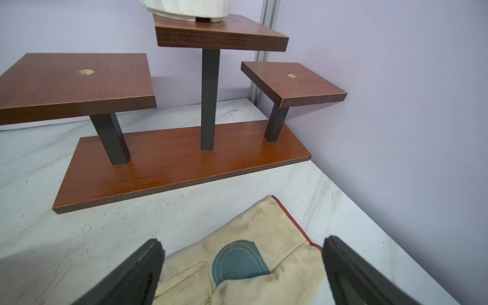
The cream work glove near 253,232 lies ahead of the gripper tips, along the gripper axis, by 12 centimeters.
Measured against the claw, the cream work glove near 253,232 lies right.
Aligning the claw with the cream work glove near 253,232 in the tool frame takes 2 centimeters right and 14 centimeters down.
